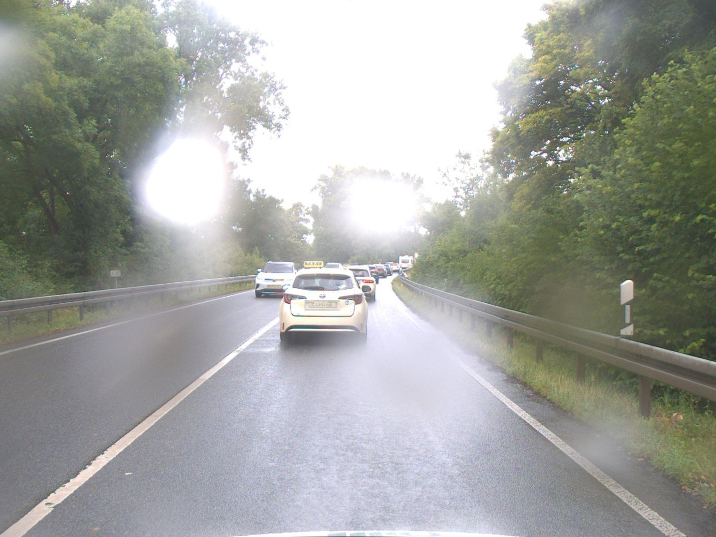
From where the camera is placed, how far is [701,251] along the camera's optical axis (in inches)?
380

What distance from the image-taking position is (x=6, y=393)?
27.5ft

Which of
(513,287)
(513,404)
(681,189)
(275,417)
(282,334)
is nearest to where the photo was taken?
(275,417)

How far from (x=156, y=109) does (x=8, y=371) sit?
1790cm

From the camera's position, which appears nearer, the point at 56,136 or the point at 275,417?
the point at 275,417

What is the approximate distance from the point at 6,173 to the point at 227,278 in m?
22.3

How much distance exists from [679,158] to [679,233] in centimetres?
89

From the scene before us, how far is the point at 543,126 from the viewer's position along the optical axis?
17845 millimetres

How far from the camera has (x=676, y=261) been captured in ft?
30.3

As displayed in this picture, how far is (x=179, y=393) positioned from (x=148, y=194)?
2442cm

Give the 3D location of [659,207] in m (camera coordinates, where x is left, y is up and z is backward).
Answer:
(-4.10, 0.79, -9.89)

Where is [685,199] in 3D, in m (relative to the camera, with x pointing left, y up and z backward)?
(-4.03, 0.81, -8.96)

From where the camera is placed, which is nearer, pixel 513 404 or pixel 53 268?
pixel 513 404

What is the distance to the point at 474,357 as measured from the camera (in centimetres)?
1244

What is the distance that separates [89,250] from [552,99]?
17166mm

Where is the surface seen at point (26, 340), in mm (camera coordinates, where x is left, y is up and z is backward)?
(6427, -1338, -13901)

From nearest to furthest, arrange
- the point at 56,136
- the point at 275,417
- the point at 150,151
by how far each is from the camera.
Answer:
the point at 275,417, the point at 56,136, the point at 150,151

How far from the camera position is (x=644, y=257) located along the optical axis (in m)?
9.36

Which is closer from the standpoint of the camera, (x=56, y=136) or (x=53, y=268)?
(x=56, y=136)

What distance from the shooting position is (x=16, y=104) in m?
19.7

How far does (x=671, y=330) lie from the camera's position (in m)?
8.66

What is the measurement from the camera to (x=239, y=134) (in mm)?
57714

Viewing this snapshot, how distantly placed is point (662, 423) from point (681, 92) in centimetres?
444
